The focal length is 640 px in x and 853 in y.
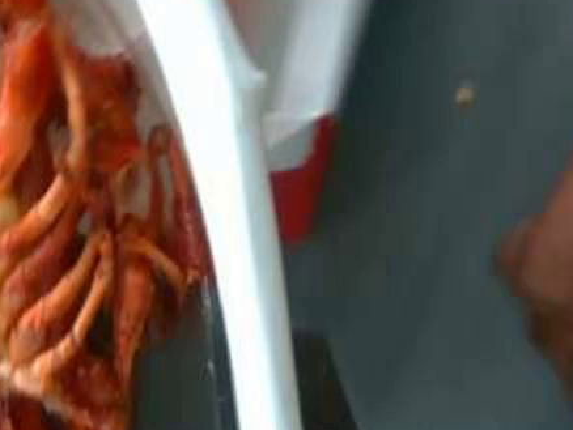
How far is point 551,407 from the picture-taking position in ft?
1.397

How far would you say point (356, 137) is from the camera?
1.613ft

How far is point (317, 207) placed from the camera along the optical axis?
518mm

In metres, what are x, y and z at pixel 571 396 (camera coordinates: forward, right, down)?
(0.418, 0.169, 0.084)

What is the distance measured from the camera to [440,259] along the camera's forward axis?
46.2 centimetres

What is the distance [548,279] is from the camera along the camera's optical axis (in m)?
0.416

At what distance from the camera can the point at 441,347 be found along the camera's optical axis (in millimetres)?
467

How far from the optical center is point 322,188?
51.2 cm

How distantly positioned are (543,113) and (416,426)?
18.6 centimetres

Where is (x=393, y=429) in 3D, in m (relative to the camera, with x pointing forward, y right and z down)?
(0.496, 0.078, 0.122)

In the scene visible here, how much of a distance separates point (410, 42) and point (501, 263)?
0.125 meters

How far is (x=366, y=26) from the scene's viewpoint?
1.557 ft

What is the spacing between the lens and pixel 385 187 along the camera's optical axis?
0.481m

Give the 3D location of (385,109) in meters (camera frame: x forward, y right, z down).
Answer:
(0.474, 0.067, -0.055)
